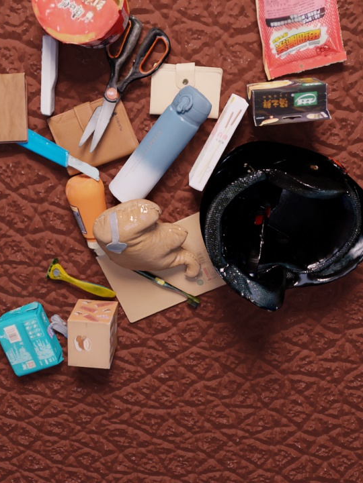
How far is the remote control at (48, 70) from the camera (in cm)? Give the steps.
Edges: (50, 36), (47, 116)
True size parallel to the image plane ≈ 13.1 cm
Apparent size = sqrt((50 - 47)^2 + (116 - 36)^2) = 80 px
Focal length ≈ 620 px
Distance = focal length * true size / apparent size = 620 * 13.1 / 80 = 101.5 cm
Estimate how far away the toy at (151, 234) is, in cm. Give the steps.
Edges: (96, 241), (194, 254)
True size parallel to the image plane ≈ 16.9 cm
Apparent size = sqrt((194 - 96)^2 + (254 - 241)^2) = 99 px
Distance = focal length * true size / apparent size = 620 * 16.9 / 99 = 105.8 cm
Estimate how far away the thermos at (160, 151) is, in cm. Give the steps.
Edges: (201, 93), (119, 201)
True size parallel to the image plane ≈ 22.4 cm
Apparent size = sqrt((201 - 119)^2 + (201 - 93)^2) = 136 px
Distance = focal length * true size / apparent size = 620 * 22.4 / 136 = 102.1 cm
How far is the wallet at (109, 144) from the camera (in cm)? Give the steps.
Edges: (54, 140), (126, 111)
True size parallel to the image plane ≈ 13.2 cm
Apparent size = sqrt((126 - 54)^2 + (140 - 111)^2) = 78 px
Distance = focal length * true size / apparent size = 620 * 13.2 / 78 = 104.9 cm
